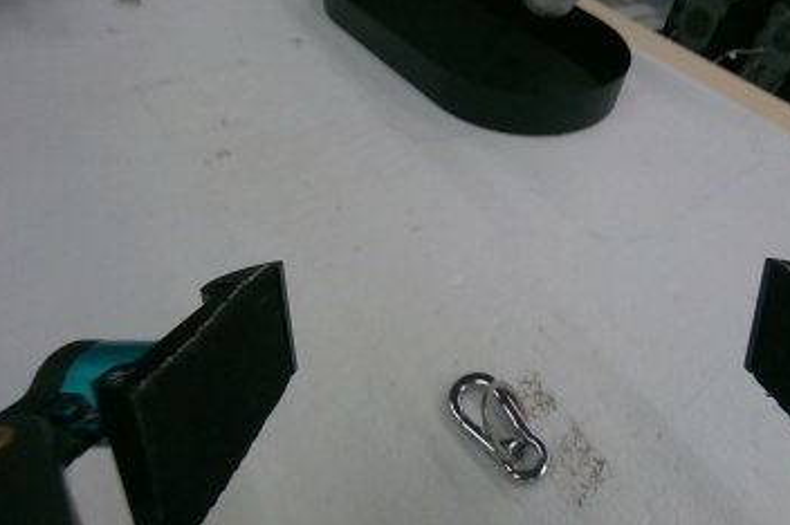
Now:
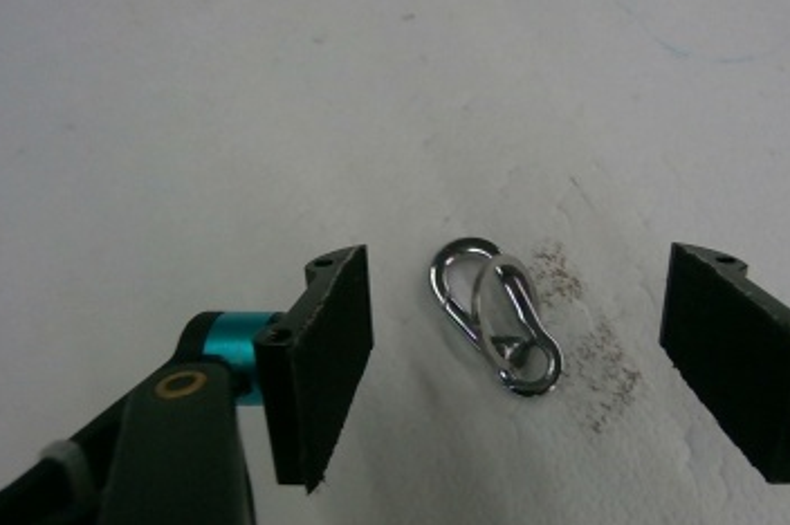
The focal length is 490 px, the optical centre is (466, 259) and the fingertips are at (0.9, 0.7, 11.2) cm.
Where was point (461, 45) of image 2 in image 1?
[453, 245]
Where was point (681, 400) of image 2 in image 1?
[638, 477]
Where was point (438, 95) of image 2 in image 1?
[441, 278]
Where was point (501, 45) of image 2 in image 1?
[480, 243]
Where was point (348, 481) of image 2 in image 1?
out of view
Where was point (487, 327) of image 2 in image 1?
[494, 432]
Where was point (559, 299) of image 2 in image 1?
[541, 411]
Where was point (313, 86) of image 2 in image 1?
[355, 279]
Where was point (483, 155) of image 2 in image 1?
[476, 316]
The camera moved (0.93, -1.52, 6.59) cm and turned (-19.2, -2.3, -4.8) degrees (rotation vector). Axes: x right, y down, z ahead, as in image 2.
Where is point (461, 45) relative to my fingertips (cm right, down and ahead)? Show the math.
In image 1: (453, 245)
Lens distortion: small
Without the rotation = (453, 245) rotated by (19.2, 2.3, 4.8) degrees = (481, 72)
Parallax in y = 72 - 45 = 27 px
Pixels from centre = 72 - 259 = -187 px
Depth = (focal length * move down - pixels from centre * move ahead) / parallax = (490 * (-1.52) - (-187) * 6.59) / 27 = (-744.8 - (-1232.33)) / 27 = 487.53 / 27 = 18.1 cm
Right of the camera = (x - centre x) * depth / focal length = (461 - 466) * 18.1 / 490 = -0.2 cm
Down from the camera = (y - centre y) * depth / focal length = (45 - 259) * 18.1 / 490 = -7.9 cm
From the fingertips = (right, down, depth) - fingertips = (-0.2, -7.9, 18.1) - (0.9, 0.7, 11.2) = (-1.1, -8.6, 6.9) cm
If I closed now, would that point be between the fingertips? no
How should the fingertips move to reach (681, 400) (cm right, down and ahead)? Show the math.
In image 1: (638, 477)
Lens distortion: small
Without the rotation = (638, 477) rotated by (19.2, 2.3, 4.8) degrees = (633, 315)
Parallax in y = 315 - 400 = -85 px
Pixels from centre = 315 - 259 = 56 px
Depth = (focal length * move down - pixels from centre * move ahead) / parallax = (490 * (-1.52) - 56 * 6.59) / (-85) = (-744.8 - 369.04) / (-85) = -1113.84 / (-85) = 13.1 cm
Right of the camera = (x - centre x) * depth / focal length = (681 - 466) * 13.1 / 490 = 5.7 cm
Down from the camera = (y - centre y) * depth / focal length = (400 - 259) * 13.1 / 490 = 3.8 cm
From the fingertips = (right, down, depth) - fingertips = (5.7, 3.8, 13.1) - (0.9, 0.7, 11.2) = (4.8, 3.1, 1.9) cm
If I closed now, would that point be between the fingertips? no
